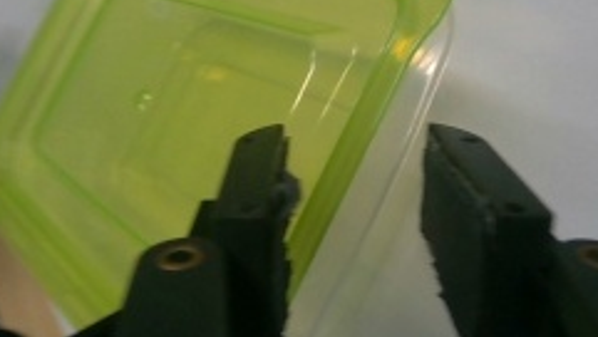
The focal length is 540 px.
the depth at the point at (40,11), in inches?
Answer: About 12.4 in.
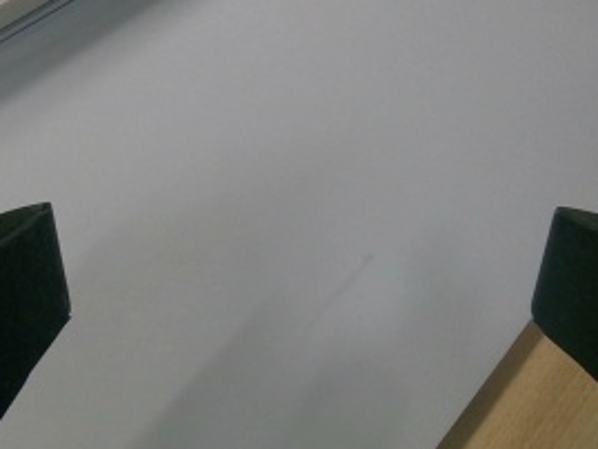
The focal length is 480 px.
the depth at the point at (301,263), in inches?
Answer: About 5.9 in.
